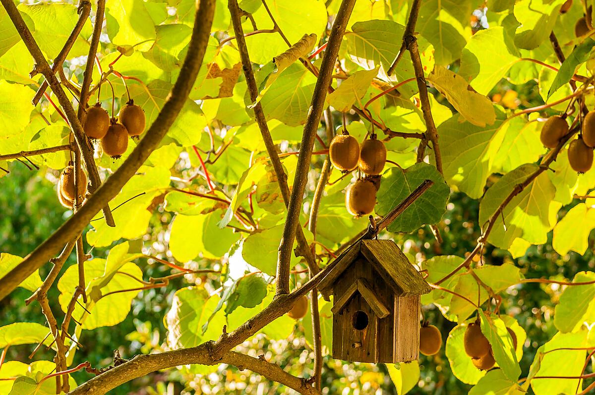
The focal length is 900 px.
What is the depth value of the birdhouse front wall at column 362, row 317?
The depth is 1.40 metres.
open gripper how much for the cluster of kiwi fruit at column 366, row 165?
0.08 metres
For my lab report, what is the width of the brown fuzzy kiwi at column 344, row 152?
Around 0.05 metres, I'd say.
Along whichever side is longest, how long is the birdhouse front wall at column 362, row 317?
Roughly 0.16 metres at its longest.
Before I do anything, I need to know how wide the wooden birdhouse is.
Best guess: 0.15 metres.
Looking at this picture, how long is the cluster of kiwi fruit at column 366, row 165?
Best guess, 0.15 metres.
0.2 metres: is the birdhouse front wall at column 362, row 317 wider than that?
no
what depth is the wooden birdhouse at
That's 1.33 metres.
